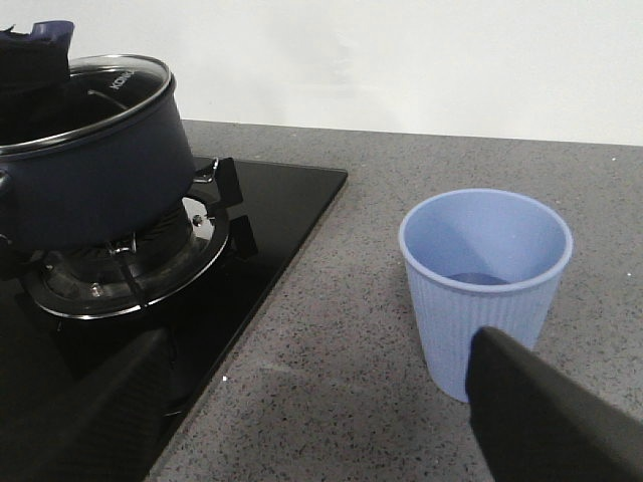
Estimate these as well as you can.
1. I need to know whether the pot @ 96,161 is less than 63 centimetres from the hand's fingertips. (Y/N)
Y.
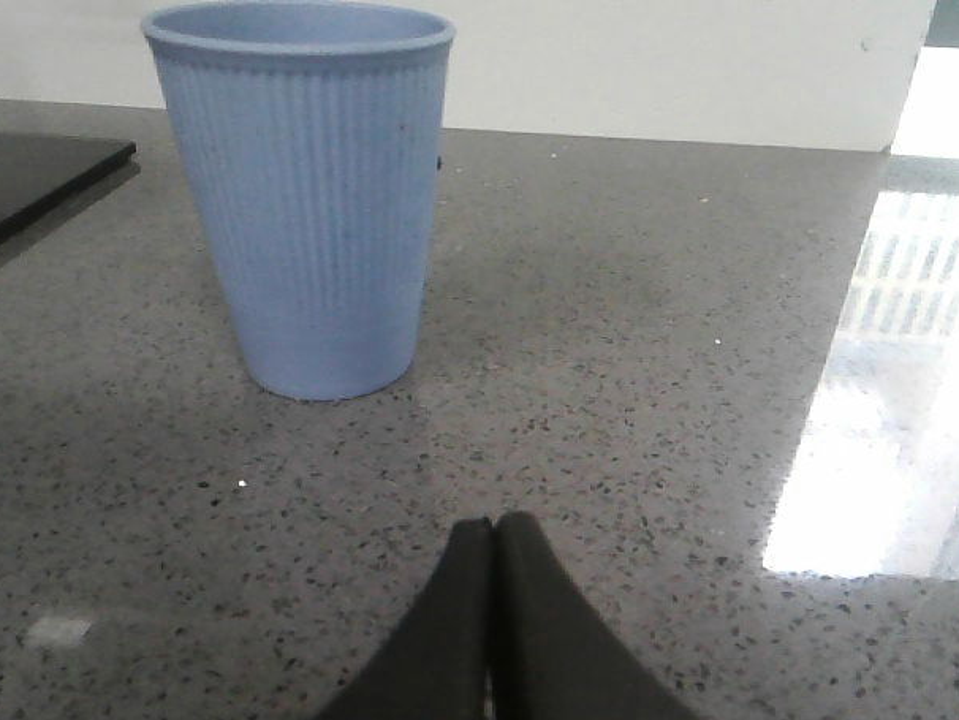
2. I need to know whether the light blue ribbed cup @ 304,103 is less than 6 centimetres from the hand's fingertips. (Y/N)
N.
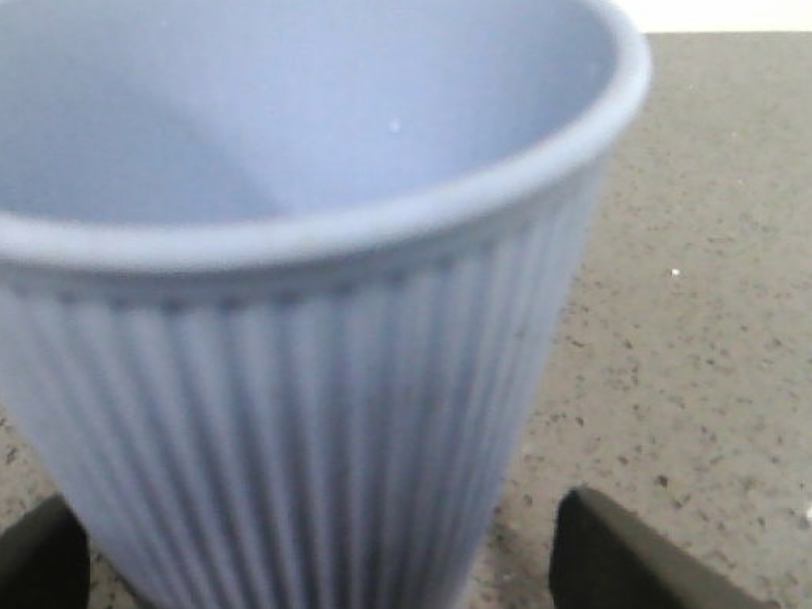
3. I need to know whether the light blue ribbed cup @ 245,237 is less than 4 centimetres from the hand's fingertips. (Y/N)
N.
